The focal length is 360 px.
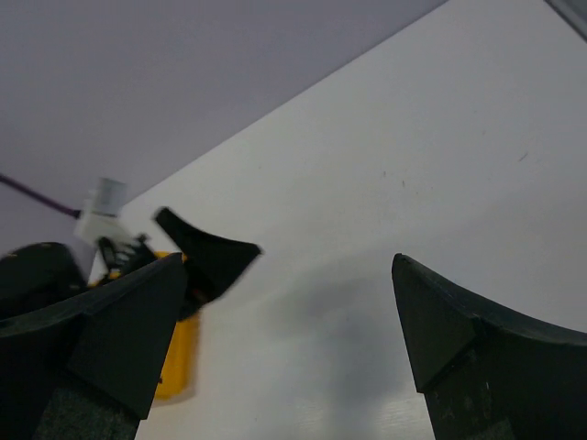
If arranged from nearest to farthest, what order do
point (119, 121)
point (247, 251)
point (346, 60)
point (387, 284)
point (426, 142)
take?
point (247, 251), point (387, 284), point (426, 142), point (346, 60), point (119, 121)

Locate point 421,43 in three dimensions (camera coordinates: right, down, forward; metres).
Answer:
(0.206, -0.299, 0.614)

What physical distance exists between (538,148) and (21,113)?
36.06 inches

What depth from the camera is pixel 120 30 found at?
614mm

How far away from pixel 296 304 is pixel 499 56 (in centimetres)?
46.1

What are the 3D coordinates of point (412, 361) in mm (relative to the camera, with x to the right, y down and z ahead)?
(38, 50, 124)

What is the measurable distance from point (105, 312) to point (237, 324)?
502 mm

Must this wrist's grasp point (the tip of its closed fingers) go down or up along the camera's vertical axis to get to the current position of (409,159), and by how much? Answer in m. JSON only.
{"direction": "up", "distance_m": 0.104}

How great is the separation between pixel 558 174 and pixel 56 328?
47.2cm

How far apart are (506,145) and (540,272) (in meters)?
0.168

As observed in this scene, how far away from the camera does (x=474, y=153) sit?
467 millimetres

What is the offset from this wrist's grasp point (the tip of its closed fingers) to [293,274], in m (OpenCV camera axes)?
(-0.007, 0.068, 0.399)

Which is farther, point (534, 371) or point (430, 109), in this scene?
point (430, 109)

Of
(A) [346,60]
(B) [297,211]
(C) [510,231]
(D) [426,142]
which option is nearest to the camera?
(C) [510,231]

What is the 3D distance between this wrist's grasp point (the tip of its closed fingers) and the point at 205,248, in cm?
20.6

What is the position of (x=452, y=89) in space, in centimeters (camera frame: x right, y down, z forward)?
(22.5, -19.1, 53.3)

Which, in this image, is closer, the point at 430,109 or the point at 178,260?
the point at 178,260

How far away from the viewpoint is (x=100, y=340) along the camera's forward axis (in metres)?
0.088

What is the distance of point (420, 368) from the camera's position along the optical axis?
0.380 ft

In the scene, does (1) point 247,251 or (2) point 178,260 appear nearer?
(2) point 178,260

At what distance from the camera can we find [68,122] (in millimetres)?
756

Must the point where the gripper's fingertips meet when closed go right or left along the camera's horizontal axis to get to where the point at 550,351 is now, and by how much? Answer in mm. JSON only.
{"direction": "right", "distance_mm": 44}

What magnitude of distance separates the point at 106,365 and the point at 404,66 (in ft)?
2.099

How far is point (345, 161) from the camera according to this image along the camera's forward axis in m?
0.591

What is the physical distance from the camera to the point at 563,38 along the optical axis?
466mm

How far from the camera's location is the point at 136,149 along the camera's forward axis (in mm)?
837

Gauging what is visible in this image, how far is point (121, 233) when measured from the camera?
32.8 cm
